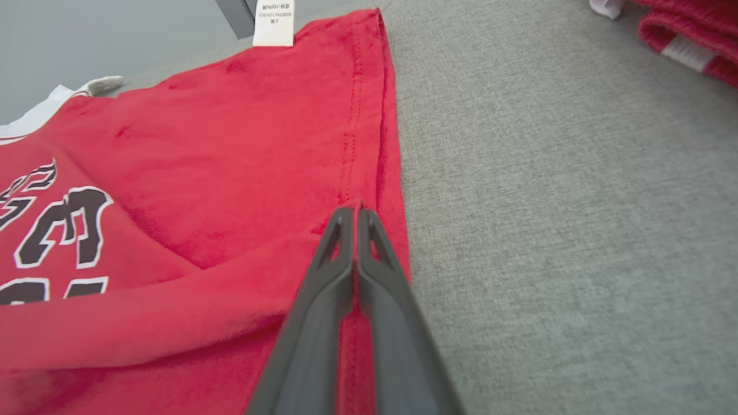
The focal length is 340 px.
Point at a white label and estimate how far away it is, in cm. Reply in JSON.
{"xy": [275, 10], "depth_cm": 21.7}
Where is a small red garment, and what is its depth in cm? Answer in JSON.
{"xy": [137, 214], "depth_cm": 17.3}
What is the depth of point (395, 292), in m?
0.073
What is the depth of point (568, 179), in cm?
12.8
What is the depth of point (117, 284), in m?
0.148
